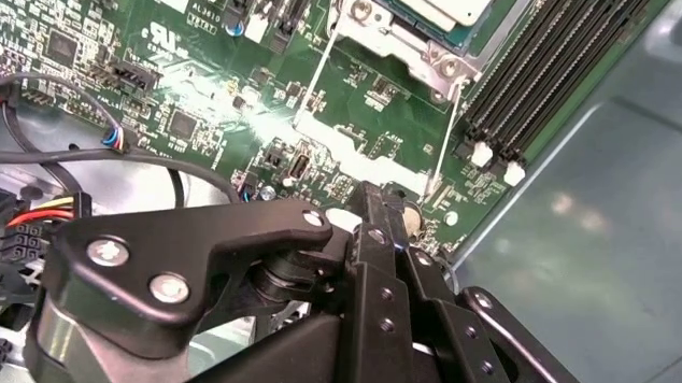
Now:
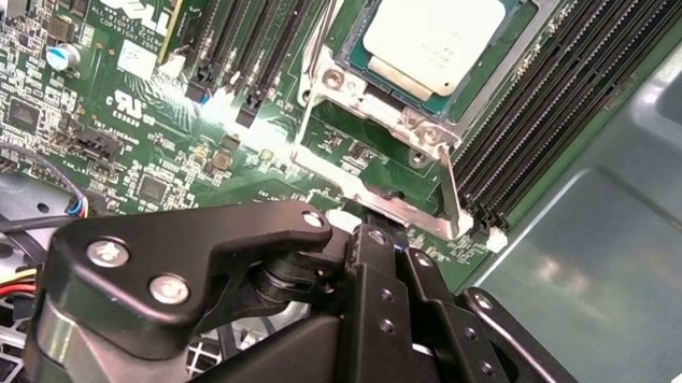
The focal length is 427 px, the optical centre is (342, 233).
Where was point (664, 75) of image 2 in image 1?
[676, 8]
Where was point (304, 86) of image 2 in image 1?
[332, 19]
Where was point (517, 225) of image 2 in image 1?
[535, 160]
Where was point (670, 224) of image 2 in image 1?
out of view
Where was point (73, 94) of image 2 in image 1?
[110, 26]
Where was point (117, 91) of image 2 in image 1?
[153, 24]
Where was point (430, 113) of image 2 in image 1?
[452, 45]
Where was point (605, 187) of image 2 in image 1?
[620, 115]
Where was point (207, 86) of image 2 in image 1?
[242, 13]
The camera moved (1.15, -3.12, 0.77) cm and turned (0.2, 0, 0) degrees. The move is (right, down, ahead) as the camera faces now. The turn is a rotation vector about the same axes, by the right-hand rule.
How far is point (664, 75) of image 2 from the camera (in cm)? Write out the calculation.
In image 1: (676, 8)
Lens distortion: small
Without the rotation = (676, 8) rotated by (-0.2, 0, 0) degrees = (675, 10)
Disparity in y = 10 - 75 = -65 px
Pixels from centre = 10 - 233 = -223 px
Depth = (focal length · move down - pixels from centre · move ahead) / disparity = (427 · (-3.12) - (-223) · 0.77) / (-65) = (-1332.24 - (-171.71)) / (-65) = -1160.53 / (-65) = 17.9 cm
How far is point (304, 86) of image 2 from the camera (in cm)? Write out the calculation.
In image 1: (332, 19)
Lens distortion: small
Without the rotation = (332, 19) rotated by (-0.2, 0, 0) degrees = (332, 21)
Disparity in y = 21 - 86 = -65 px
Pixels from centre = 21 - 233 = -212 px
Depth = (focal length · move down - pixels from centre · move ahead) / disparity = (427 · (-3.12) - (-212) · 0.77) / (-65) = (-1332.24 - (-163.24)) / (-65) = -1169 / (-65) = 18.0 cm
